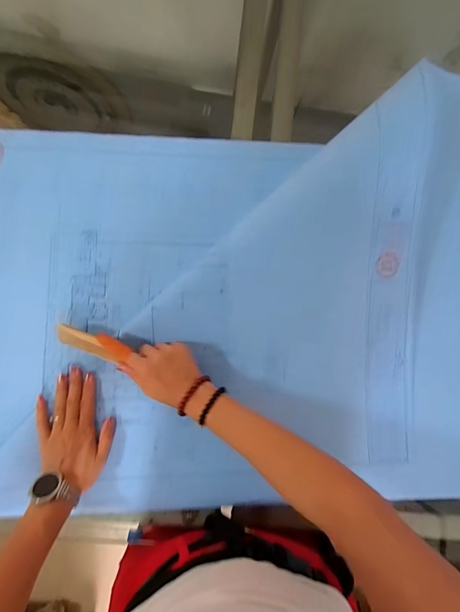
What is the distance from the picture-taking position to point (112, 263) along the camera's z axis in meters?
0.55

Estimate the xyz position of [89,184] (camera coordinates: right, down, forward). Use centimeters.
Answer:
(-23.8, -20.6, 56.3)

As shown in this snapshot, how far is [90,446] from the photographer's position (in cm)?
49.0

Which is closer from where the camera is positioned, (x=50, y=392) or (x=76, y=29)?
(x=50, y=392)

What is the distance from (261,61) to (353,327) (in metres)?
0.51

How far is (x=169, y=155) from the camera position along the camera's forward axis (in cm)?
58.7

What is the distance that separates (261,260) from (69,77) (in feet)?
5.17

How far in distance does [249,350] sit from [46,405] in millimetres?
325

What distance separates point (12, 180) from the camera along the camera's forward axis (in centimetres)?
54.9

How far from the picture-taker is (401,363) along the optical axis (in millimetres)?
552

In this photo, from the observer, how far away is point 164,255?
21.80 inches

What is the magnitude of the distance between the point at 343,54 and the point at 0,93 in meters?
1.52

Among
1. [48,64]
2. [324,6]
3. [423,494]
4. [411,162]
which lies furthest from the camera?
[48,64]

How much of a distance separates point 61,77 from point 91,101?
0.494ft

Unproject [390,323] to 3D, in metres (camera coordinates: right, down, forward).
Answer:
(0.265, 0.028, 0.547)

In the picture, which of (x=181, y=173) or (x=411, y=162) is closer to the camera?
(x=411, y=162)

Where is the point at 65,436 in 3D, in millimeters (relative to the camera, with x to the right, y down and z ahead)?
(-243, 192, 489)

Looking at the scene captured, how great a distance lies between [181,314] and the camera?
20.32 inches

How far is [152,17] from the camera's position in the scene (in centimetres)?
177.5

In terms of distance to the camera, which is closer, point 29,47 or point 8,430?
point 8,430

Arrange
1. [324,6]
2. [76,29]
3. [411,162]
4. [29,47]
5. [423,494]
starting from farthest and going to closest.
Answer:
[76,29] → [29,47] → [324,6] → [423,494] → [411,162]

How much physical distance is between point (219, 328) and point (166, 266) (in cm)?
13.8

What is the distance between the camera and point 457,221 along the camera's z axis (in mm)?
596
